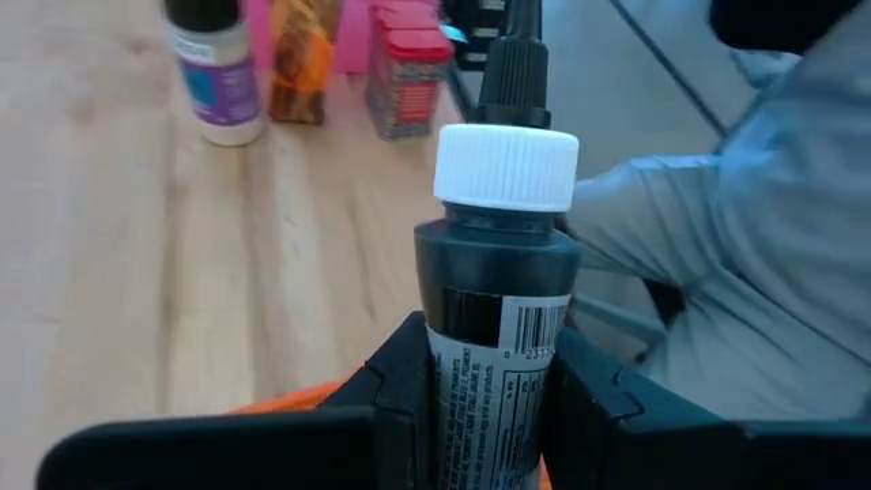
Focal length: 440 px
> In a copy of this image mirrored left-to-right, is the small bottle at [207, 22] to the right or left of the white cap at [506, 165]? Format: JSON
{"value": "right"}
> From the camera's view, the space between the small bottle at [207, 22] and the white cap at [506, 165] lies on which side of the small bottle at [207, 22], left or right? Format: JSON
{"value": "right"}
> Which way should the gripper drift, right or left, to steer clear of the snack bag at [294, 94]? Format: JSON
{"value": "right"}
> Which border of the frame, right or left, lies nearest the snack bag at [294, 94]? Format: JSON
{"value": "left"}
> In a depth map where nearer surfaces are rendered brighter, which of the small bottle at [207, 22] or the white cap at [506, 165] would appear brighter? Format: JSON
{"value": "the white cap"}
